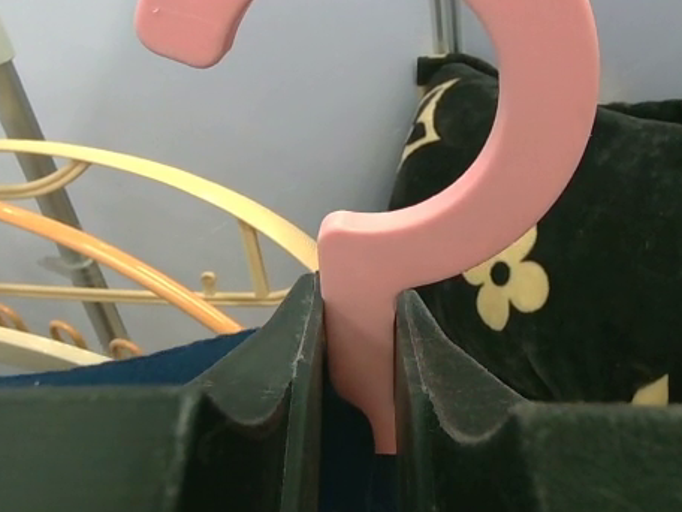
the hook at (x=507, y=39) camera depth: 88 mm
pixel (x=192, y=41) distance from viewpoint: 94 mm
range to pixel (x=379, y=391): 134 mm
